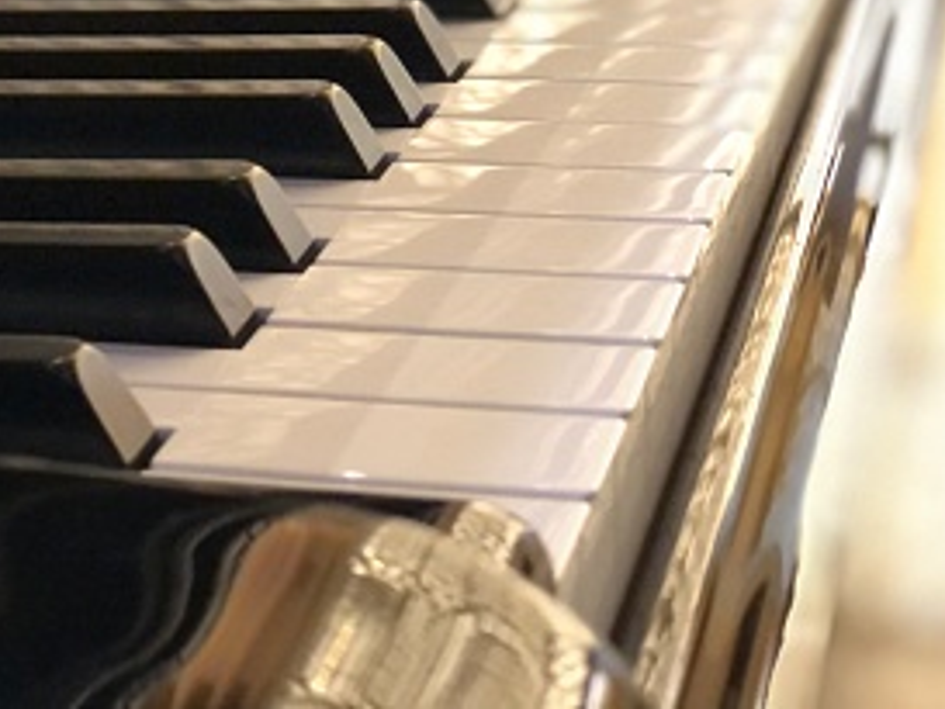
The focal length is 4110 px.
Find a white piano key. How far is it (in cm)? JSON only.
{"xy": [403, 368], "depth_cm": 48.6}
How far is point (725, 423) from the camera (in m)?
0.487
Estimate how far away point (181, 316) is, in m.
0.497
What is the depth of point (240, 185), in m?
0.526
